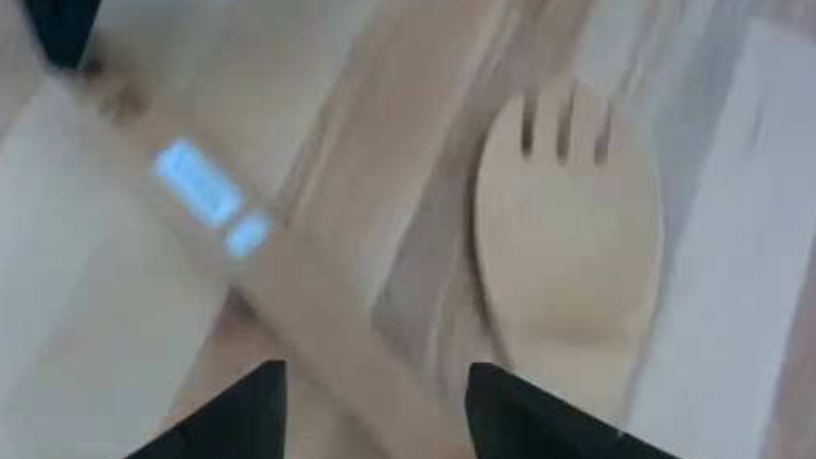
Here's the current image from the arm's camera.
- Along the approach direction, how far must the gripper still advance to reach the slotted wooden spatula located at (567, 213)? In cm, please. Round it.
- 9 centimeters
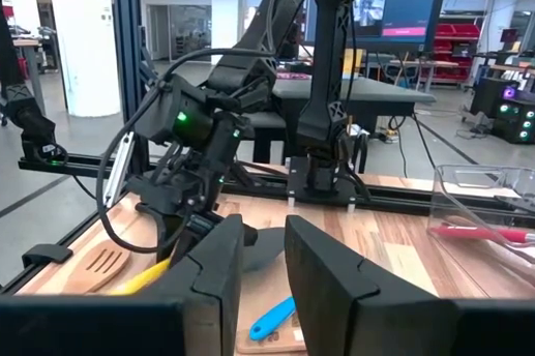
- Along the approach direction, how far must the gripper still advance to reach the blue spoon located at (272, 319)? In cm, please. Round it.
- 17 centimeters
